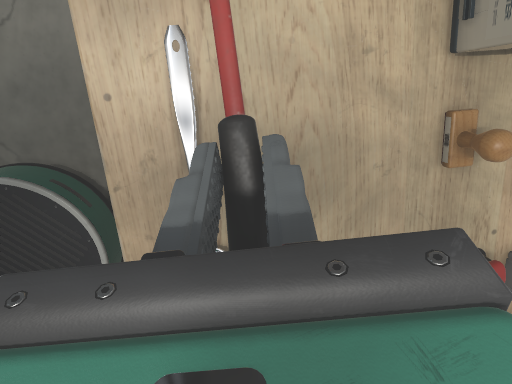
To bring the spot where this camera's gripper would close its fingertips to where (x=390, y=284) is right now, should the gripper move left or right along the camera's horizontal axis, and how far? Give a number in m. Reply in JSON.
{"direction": "right", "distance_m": 0.033}

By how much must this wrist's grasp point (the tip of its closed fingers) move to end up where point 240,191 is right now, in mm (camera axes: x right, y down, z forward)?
(-1, 17, -9)

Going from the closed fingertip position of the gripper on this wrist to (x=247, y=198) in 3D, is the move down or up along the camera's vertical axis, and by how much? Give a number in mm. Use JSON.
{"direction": "down", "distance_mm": 20}

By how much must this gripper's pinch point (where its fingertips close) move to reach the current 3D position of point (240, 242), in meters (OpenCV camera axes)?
(-0.001, 0.040, -0.007)

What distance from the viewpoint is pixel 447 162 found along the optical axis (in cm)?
37.3

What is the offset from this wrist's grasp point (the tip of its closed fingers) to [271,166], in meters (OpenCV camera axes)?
(0.013, 0.007, -0.030)

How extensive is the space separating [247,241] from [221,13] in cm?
10.4

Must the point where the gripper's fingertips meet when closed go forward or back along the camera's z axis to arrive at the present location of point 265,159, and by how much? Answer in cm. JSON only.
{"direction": "back", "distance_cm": 2.5}

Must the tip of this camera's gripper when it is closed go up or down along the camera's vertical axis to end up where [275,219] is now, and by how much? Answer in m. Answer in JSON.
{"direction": "down", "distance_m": 0.026}

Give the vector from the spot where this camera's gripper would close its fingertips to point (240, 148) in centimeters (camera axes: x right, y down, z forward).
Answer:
(0.0, -0.3, -1.0)

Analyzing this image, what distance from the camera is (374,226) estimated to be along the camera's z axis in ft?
1.315

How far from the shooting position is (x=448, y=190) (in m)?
0.399

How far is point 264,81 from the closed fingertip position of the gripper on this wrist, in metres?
0.200

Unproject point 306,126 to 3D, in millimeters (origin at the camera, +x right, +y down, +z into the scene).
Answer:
(53, -69, 358)

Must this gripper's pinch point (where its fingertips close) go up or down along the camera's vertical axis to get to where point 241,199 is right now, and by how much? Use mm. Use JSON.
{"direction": "down", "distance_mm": 20}

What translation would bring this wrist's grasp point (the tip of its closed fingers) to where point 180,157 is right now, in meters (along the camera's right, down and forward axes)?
(-0.071, -0.019, 0.188)

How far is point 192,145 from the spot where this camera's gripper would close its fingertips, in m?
0.187

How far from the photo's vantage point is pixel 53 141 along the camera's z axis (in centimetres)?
117.8
